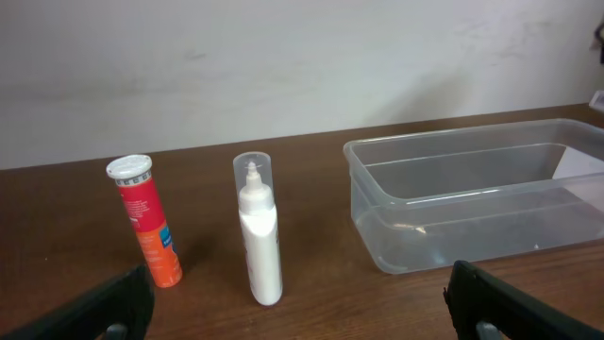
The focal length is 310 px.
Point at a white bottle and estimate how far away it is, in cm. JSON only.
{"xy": [269, 289], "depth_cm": 27.8}
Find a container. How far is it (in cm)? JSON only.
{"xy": [473, 194], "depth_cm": 26.7}
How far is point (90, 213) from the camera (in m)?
0.433
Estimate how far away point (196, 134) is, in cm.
60.3
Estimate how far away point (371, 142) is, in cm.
36.2
